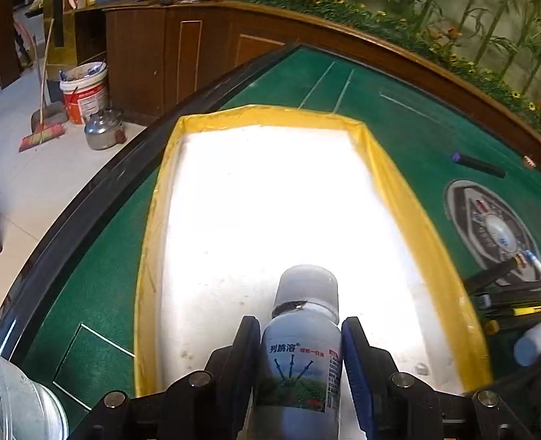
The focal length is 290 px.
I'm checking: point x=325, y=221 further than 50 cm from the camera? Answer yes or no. No.
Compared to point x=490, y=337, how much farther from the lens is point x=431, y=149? 19.3 cm.
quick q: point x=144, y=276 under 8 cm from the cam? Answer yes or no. No.
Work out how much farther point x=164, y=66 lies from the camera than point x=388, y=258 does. 101.5 cm.
